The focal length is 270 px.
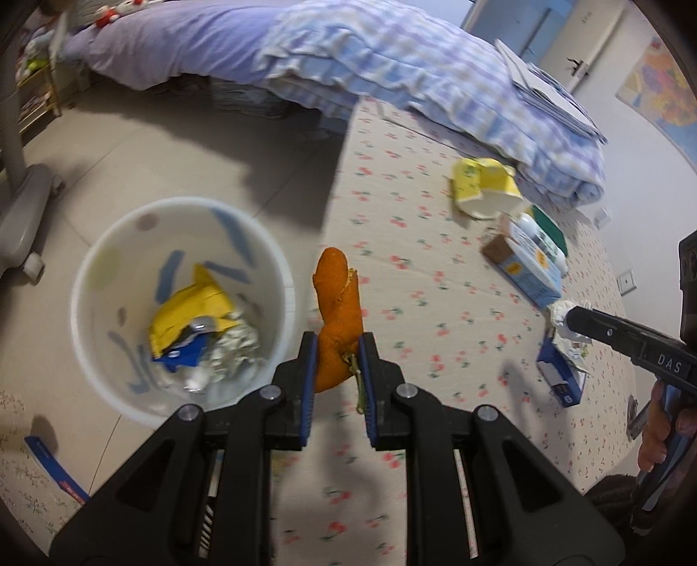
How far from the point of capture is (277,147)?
2.332 ft

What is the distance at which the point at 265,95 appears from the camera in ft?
2.281

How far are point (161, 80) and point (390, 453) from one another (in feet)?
3.324

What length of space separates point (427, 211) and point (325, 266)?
17.6 centimetres

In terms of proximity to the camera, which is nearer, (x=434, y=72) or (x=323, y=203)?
(x=434, y=72)

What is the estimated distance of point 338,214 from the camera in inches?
9.09

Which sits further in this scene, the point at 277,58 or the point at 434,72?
the point at 277,58

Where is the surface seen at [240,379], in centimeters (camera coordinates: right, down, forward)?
(-12.1, 13.0, 29.9)

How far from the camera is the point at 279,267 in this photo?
201 millimetres

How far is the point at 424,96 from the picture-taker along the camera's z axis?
0.330m

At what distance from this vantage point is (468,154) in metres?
0.371

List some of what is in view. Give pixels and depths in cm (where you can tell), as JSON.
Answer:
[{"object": "white bin", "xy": [87, 270]}, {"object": "orange peel", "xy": [338, 314], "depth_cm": 12.8}]

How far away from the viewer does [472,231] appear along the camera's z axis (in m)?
0.280

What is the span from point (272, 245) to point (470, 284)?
0.186 m

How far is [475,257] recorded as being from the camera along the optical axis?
0.261m

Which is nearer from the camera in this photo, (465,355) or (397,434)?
(397,434)

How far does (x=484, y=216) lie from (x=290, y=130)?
2.287 feet

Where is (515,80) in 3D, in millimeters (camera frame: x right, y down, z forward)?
(297, -325, 283)
